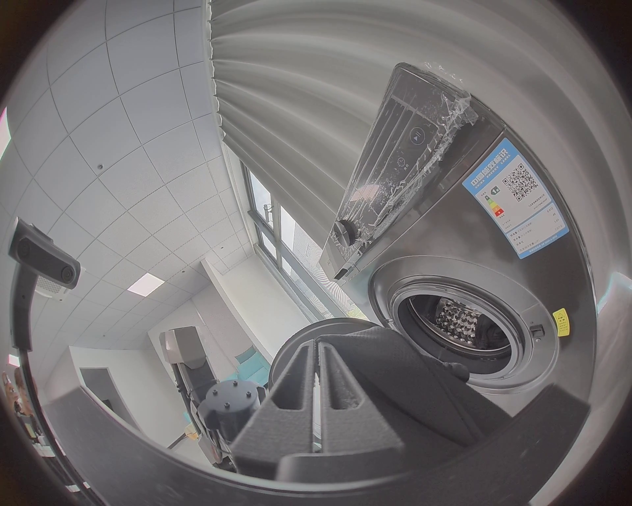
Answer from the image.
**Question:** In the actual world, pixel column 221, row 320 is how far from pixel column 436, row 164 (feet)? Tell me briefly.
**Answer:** The distance is about 15.0 feet.

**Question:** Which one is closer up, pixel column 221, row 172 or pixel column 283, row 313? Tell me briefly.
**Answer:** Pixel column 221, row 172 is the nearer one.

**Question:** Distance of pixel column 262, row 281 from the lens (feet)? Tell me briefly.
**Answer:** Approximately 13.1 feet.

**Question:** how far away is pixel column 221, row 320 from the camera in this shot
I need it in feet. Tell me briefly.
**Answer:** The depth is 11.9 feet.

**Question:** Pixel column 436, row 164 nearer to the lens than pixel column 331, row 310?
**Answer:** Yes.

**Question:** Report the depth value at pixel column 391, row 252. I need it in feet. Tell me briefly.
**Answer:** Maybe 0.9 feet.

